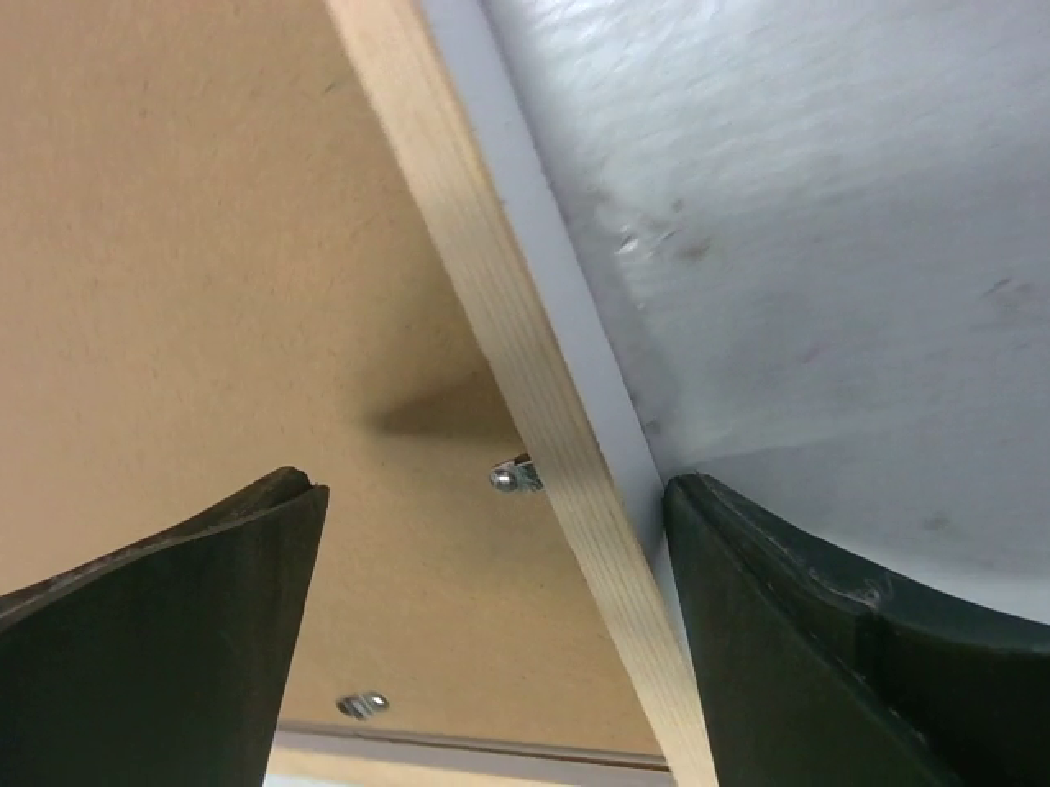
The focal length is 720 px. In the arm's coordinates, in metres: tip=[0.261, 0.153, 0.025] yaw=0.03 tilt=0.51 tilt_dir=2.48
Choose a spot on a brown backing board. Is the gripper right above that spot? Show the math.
Brown backing board: at (138, 310)
Going straight down, the gripper lands at: (505, 456)
Gap right in the image ≈ -0.104 m
Gap up in the image ≈ 0.015 m
Image right, in the arm's axes = (cos(yaw), sin(yaw)) = (cos(0.03), sin(0.03)) = (1.000, 0.030)
Image up, in the arm's axes = (-sin(yaw), cos(yaw)) = (-0.030, 1.000)
Move = gap right × image right + gap up × image up = -0.104 × (1.000, 0.030) + 0.015 × (-0.030, 1.000) = (-0.104, 0.012) m
Target = tip + move = (0.261, 0.153) + (-0.104, 0.012) = (0.157, 0.165) m
Distance to move = √((-0.104)² + 0.012²) = 0.105 m
Lined up (within 0.02 m)? 0.105 ≥ 0.02, so no
